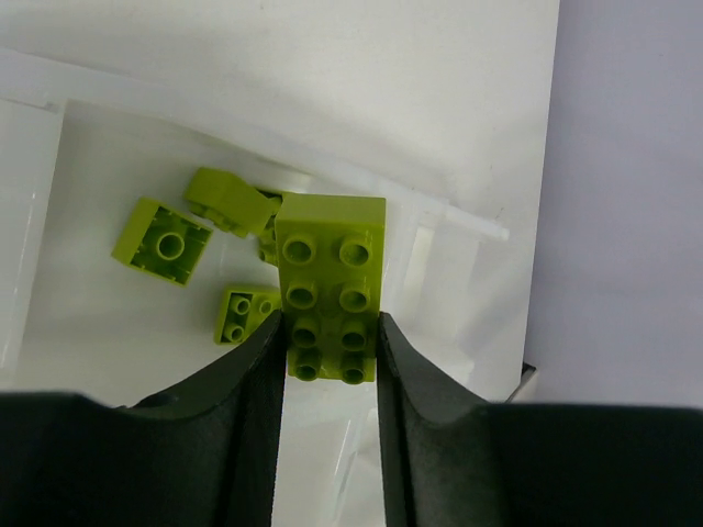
Seen from the wrist camera, is moving the lime green two-by-four brick @ <218, 194> toward the long lime green brick @ <327, 235> a move to the right or to the left?
[A] left
[B] right
-> [B] right
Would you say the long lime green brick @ <327, 235> is narrower than 0.015 m?
[A] No
[B] Yes
-> [A] No
If the fingers spread to 0.05 m, is the lime green two-by-four brick @ <218, 194> too wide for them?
[A] Yes
[B] No
-> [B] No
The long lime green brick @ <327, 235> is the target. Does the lime green two-by-four brick @ <218, 194> need to go farther from the camera or closer to it to reach it? Pick one.
[A] closer
[B] farther
-> [A] closer
